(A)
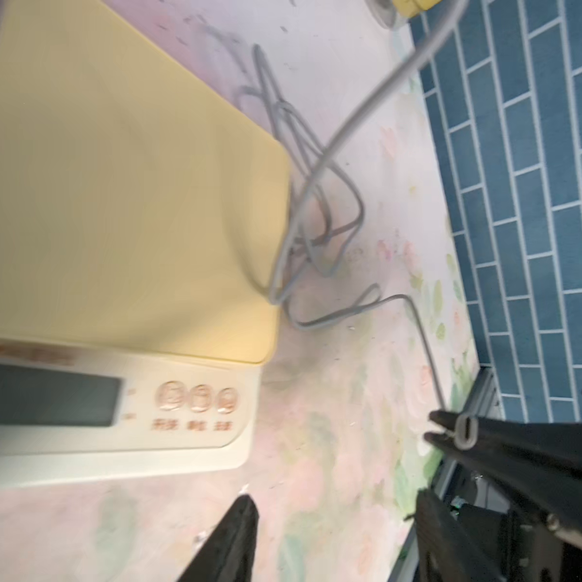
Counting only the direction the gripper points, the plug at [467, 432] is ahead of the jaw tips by 28 millimeters.
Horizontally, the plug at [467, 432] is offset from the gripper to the right.
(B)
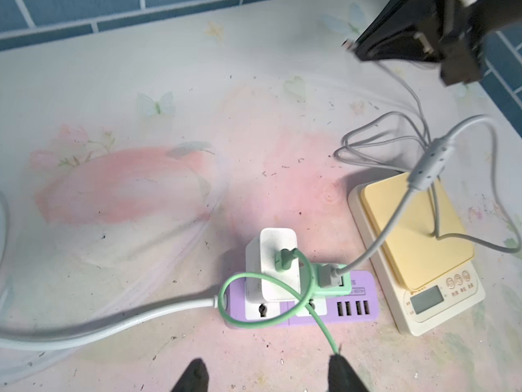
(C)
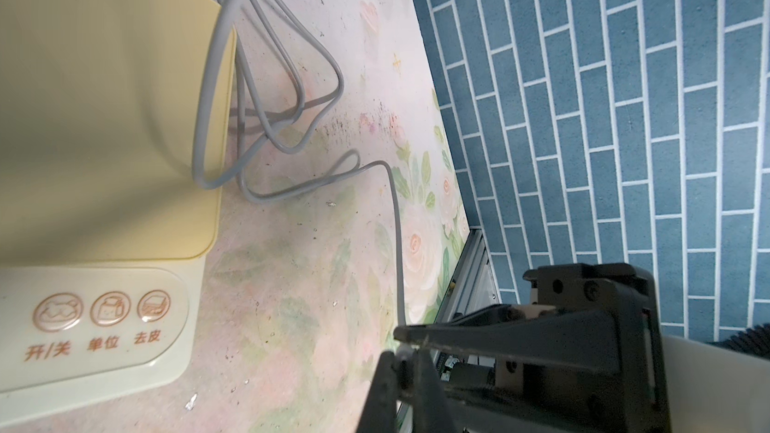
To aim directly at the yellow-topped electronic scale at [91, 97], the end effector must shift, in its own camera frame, up.
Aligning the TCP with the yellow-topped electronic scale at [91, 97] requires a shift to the left.
